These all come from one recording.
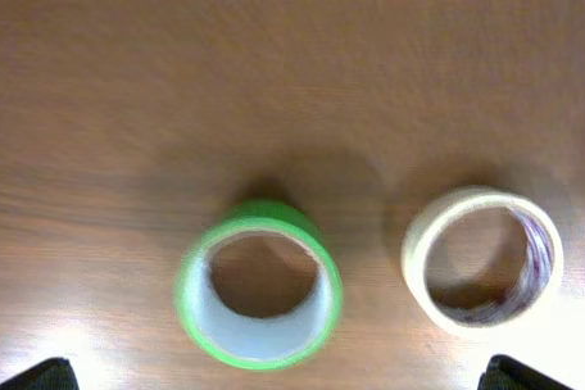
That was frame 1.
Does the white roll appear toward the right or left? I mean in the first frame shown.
right
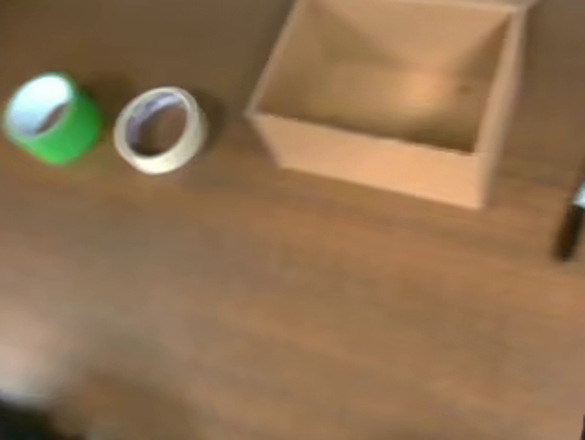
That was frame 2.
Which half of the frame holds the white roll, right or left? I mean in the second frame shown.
left
